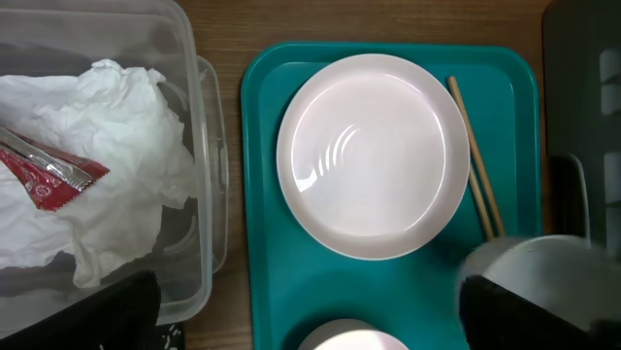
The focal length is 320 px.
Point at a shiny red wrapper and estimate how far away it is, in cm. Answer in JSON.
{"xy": [44, 185], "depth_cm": 20.7}
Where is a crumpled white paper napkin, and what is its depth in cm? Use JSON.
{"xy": [107, 136], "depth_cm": 23.5}
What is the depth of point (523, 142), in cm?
33.7
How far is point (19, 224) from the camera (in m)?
0.23
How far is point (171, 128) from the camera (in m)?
0.24
